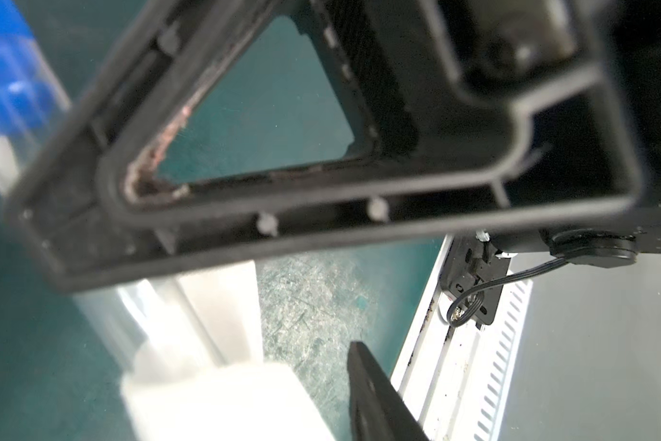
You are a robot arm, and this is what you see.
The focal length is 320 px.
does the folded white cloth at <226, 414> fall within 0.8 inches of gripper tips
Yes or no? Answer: No.
